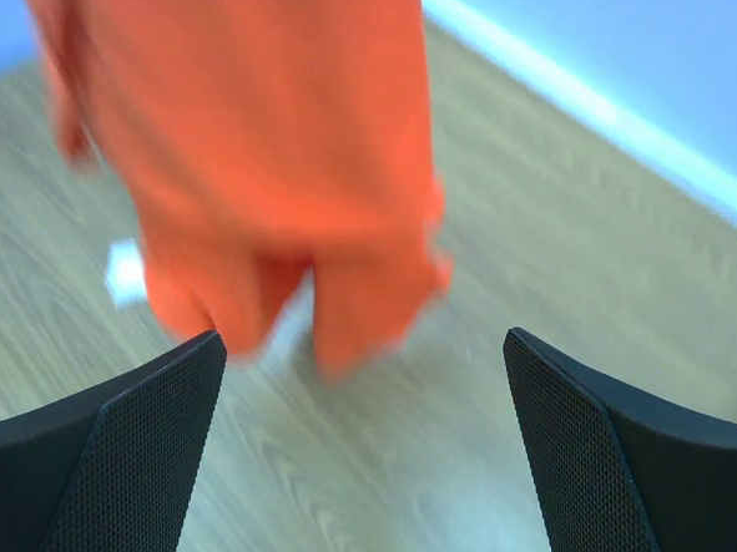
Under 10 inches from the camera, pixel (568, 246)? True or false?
False.

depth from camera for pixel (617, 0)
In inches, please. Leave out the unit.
20.5

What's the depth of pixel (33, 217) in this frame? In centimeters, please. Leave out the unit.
53.9

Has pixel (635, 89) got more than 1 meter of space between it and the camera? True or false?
False.

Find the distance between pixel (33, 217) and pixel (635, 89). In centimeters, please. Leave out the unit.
69.5

